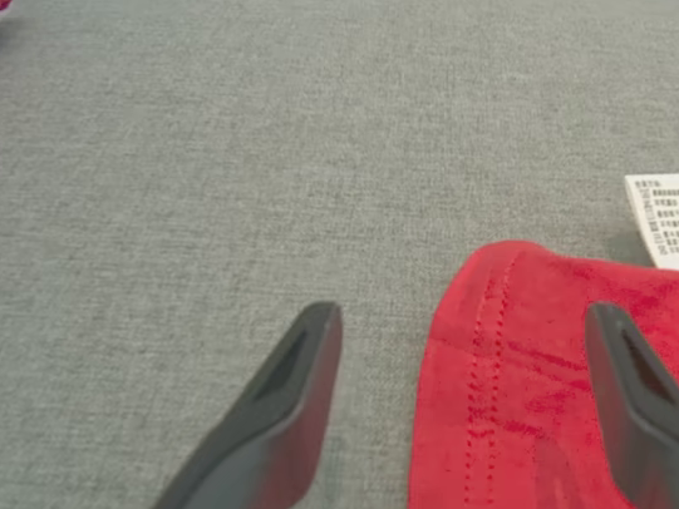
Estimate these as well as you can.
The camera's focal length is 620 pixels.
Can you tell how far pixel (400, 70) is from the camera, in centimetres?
~22.8 cm
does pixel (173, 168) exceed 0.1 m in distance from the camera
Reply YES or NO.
YES
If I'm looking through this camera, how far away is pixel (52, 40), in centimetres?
~25.2 cm
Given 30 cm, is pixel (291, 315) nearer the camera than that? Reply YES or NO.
YES
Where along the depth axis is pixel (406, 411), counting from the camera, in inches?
~5.3 in
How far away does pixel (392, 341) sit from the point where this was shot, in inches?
~5.8 in
